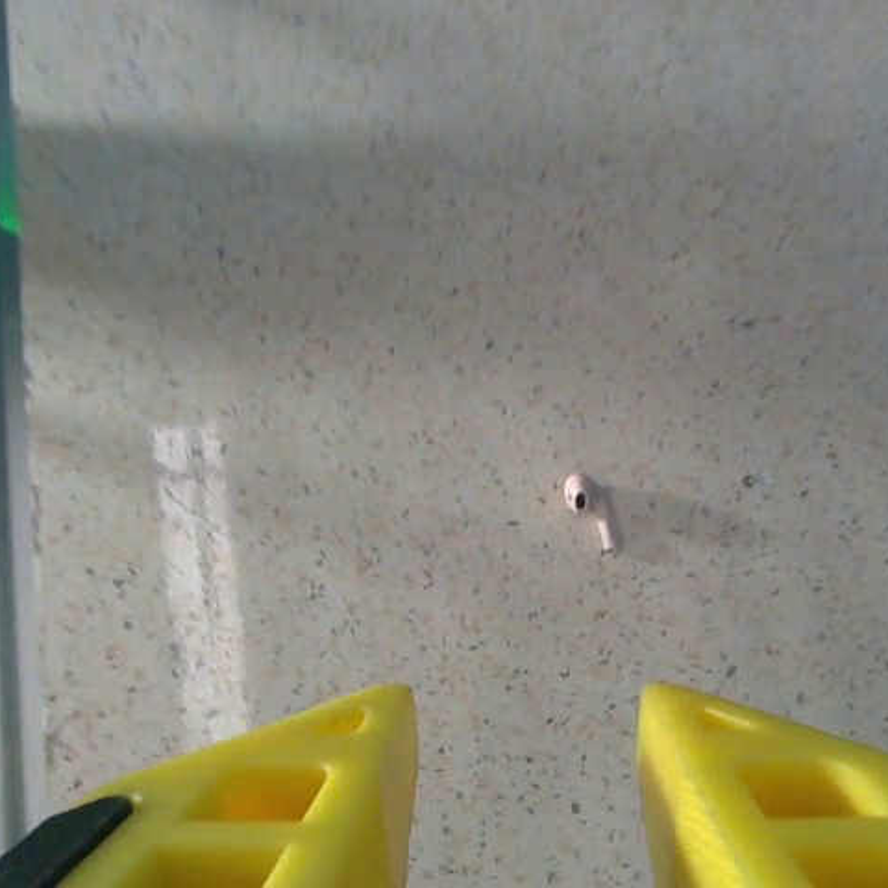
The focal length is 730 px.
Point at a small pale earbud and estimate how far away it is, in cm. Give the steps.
Pixel: (583, 494)
Edges: (568, 476), (612, 531)
Size in pixels = √((612 − 568)² + (531 − 476)²) = 70 px
Physical size ≈ 2.7 cm
Distance = focal length × physical size ÷ size in pixels = 730 × 2.7 ÷ 70 = 28.2 cm
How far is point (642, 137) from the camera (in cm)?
31.4
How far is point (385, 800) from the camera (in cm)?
7.4
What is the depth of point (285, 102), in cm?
32.4
